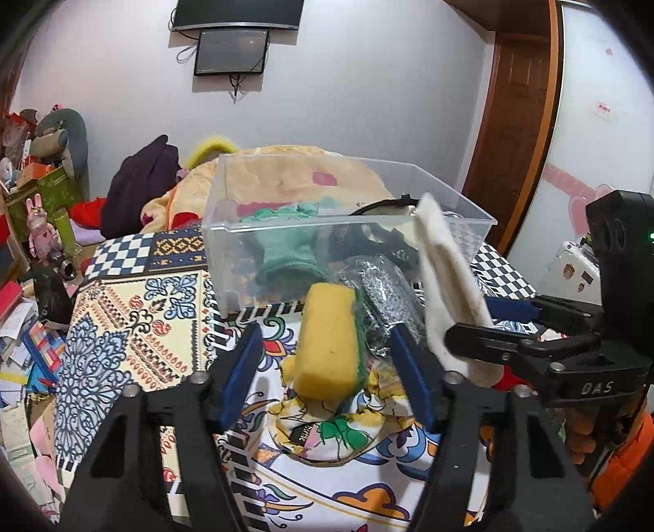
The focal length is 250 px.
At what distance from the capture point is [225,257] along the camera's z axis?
14.2 centimetres

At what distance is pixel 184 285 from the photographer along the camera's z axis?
0.191m

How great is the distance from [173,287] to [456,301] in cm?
21.4

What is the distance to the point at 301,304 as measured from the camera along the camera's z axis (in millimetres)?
196

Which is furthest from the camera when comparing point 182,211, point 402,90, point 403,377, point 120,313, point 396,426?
point 402,90

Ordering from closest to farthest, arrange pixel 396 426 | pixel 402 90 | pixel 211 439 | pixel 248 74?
pixel 211 439 → pixel 396 426 → pixel 248 74 → pixel 402 90

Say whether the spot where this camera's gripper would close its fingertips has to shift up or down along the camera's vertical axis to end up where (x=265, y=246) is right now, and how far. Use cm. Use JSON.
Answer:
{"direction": "up", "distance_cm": 4.6}

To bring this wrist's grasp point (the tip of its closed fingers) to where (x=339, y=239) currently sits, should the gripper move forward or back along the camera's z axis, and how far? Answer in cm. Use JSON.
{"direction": "forward", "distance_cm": 3.3}

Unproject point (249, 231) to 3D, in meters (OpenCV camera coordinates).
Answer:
(-0.044, -0.019, 0.137)

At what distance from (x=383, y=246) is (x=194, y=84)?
1.525 m

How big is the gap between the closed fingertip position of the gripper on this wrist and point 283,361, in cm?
3.5

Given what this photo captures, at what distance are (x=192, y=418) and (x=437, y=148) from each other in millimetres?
2298

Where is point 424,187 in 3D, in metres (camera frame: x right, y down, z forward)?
(0.127, -0.100, 0.301)

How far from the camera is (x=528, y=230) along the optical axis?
41.73 inches

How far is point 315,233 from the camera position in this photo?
0.506 feet

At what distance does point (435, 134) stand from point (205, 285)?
2159 mm

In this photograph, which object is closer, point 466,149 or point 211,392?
point 211,392

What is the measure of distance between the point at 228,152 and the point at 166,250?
4.446ft

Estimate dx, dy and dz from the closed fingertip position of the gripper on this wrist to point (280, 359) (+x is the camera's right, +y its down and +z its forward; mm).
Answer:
(-30, 27, 24)

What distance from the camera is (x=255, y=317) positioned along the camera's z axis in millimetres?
179

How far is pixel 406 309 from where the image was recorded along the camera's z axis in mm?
151

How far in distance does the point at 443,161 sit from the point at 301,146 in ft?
5.524

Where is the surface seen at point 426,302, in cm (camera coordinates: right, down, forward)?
(5.8, 2.2, 13.8)

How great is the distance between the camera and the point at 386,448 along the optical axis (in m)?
0.113

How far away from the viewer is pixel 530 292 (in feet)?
0.825

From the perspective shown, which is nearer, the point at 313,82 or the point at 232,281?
the point at 232,281

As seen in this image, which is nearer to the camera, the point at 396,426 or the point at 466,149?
the point at 396,426
